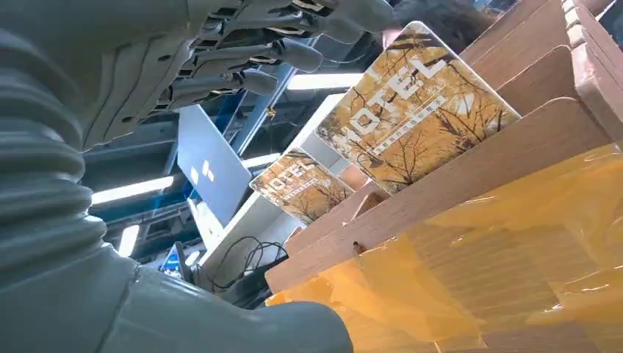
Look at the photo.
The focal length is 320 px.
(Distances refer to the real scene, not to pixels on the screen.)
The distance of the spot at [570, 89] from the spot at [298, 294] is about 15.1 cm.
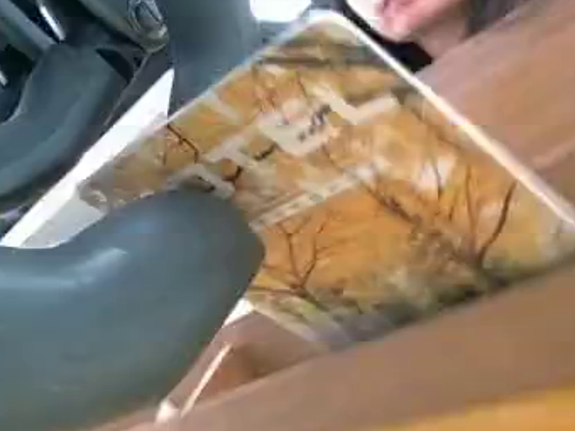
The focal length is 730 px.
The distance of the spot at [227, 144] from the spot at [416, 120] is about 2.4 cm.
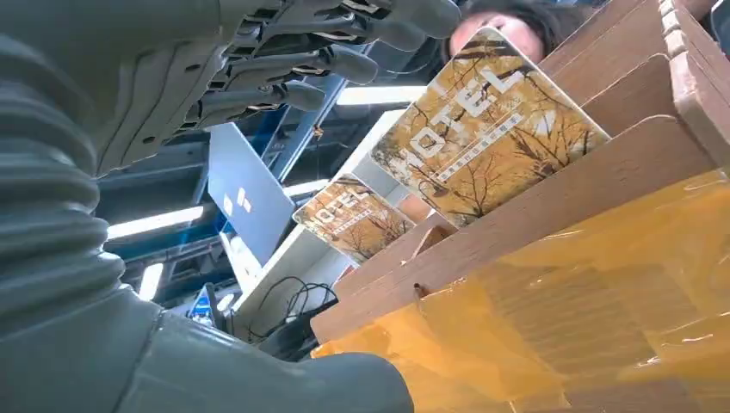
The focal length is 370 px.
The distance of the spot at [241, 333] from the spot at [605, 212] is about 108.9 cm.
